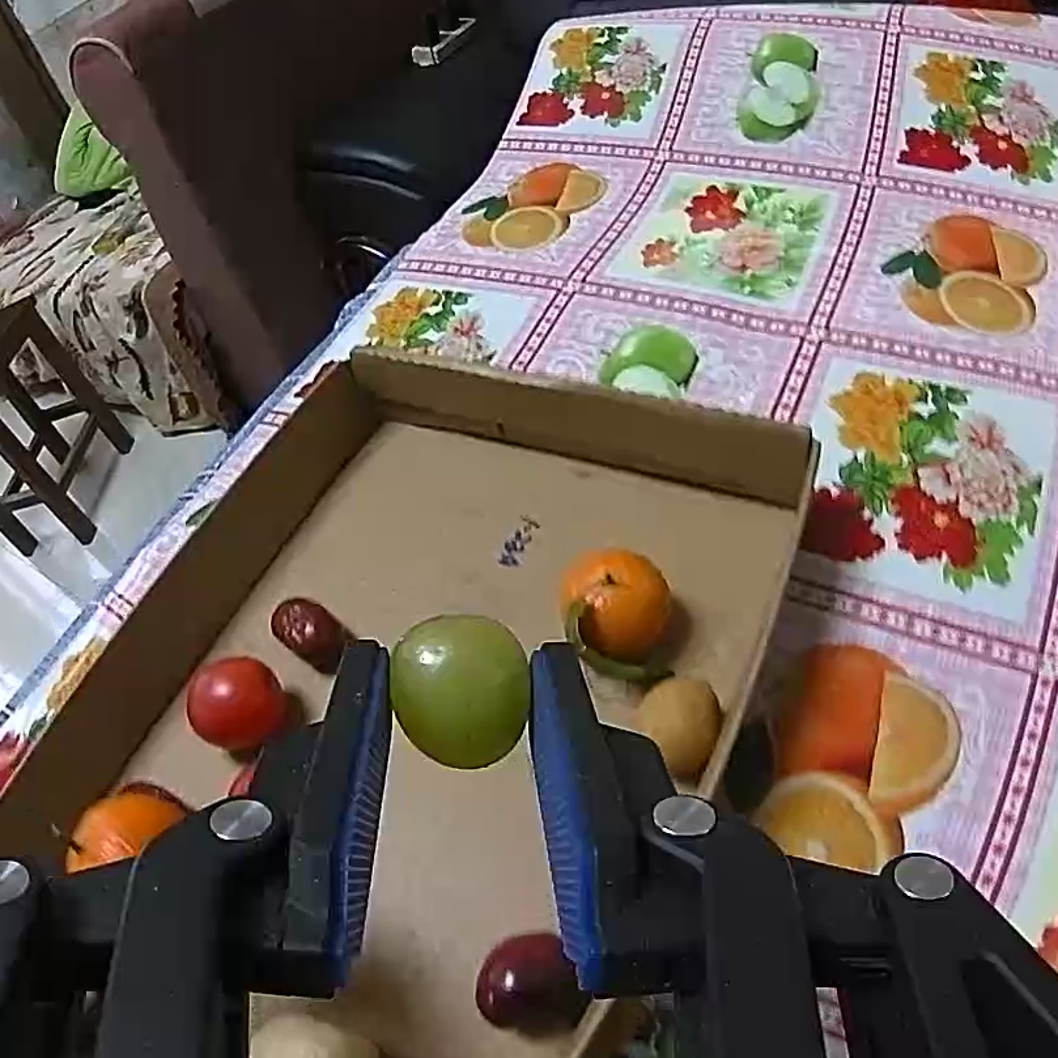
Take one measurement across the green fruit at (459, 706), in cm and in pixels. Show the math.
Real size ≈ 2.3 cm
Opposite edges: (459, 616), (459, 768)
Size in pixels = 768 − 616 = 152 px
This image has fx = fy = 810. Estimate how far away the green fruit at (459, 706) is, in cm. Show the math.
Distance = focal length × real size / size in pixels = 810 × 2.3 / 152 = 12.3 cm
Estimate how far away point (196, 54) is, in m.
1.139
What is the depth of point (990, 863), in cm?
16.3
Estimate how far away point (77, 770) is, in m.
0.262
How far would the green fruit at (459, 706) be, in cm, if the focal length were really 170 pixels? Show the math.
Distance = focal length × real size / size in pixels = 170 × 2.3 / 152 = 2.6 cm
